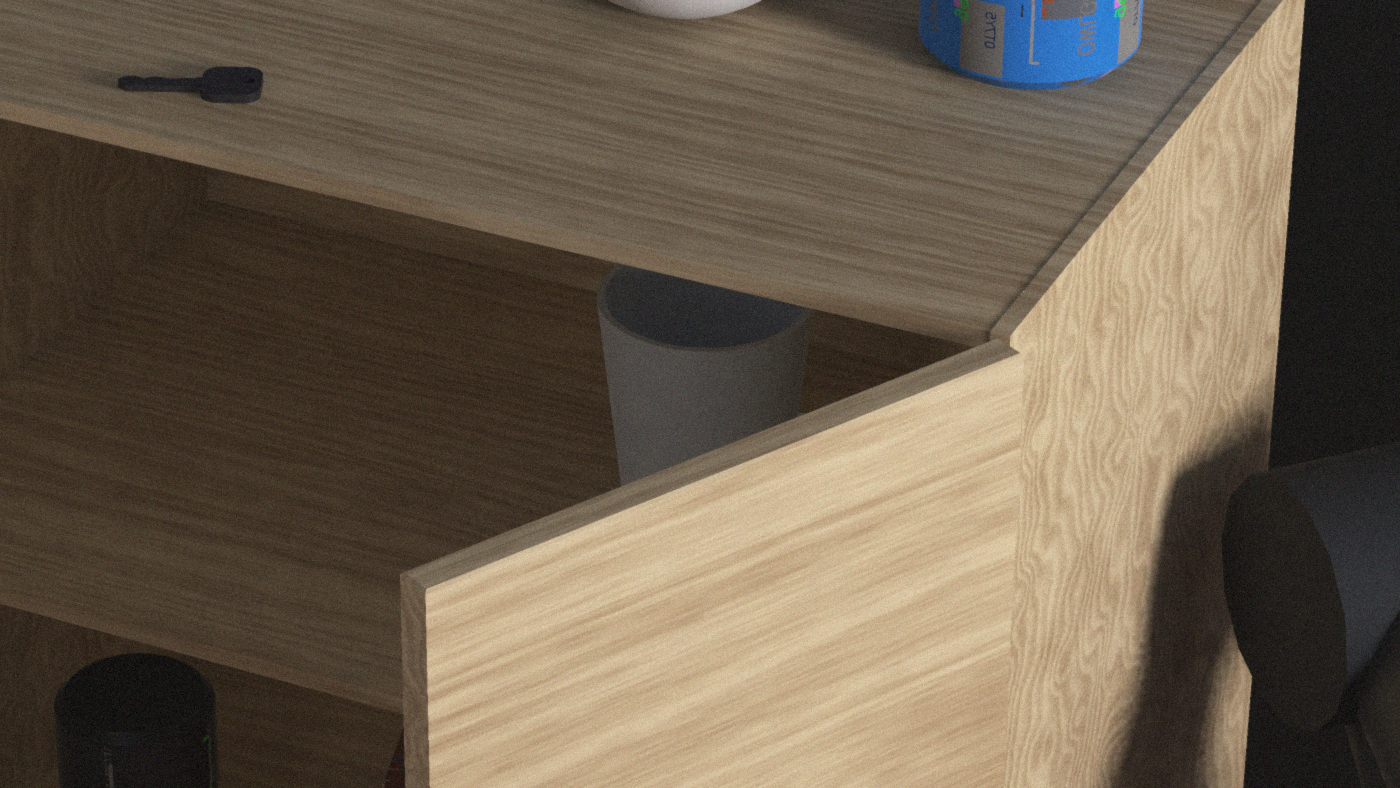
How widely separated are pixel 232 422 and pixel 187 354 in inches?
2.34

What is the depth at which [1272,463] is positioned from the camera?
92.28 inches

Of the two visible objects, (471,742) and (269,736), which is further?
(269,736)

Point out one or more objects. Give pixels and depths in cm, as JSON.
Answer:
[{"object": "key", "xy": [208, 85], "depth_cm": 186.6}]

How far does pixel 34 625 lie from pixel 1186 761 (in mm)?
502

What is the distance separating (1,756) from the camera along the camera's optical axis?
218.8 cm

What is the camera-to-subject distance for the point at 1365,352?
227.1 cm

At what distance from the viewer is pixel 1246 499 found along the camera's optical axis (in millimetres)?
1944

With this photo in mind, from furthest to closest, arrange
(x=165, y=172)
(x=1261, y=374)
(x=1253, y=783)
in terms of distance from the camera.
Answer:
(x=1253, y=783) > (x=165, y=172) > (x=1261, y=374)

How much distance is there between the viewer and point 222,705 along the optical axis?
229.4cm

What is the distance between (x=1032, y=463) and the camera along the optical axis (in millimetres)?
1777

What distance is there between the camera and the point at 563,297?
217.8cm

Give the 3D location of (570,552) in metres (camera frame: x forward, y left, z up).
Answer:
(1.616, 0.041, -0.050)

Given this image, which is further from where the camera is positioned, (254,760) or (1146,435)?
(254,760)

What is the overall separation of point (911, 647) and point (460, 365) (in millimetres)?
436

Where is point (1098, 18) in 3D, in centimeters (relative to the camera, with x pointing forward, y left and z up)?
(186.2, -14.6, 13.8)

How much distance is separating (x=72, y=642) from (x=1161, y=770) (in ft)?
1.641

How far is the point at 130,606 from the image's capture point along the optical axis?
1.969 m
